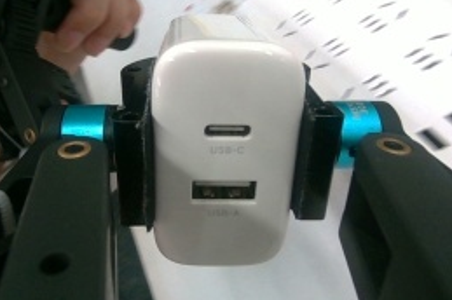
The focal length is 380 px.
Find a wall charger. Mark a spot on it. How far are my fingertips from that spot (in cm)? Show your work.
Where the fingertips would meet: pixel (211, 129), depth: about 11.2 cm
Wall charger: pixel (227, 156), depth: about 8.4 cm
Ahead = object depth - fingertip depth = 8.4 - 11.2 = -2.8 cm
Right of the fingertips: about 0.2 cm
Down from the fingertips: about 0.4 cm
Straight-line distance = sqrt(ahead^2 + right^2 + down^2) = sqrt((-2.8)^2 + 0.2^2 + 0.4^2) = 2.8 cm
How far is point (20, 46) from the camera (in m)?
0.16
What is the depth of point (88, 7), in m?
0.19
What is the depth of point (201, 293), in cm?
21.6
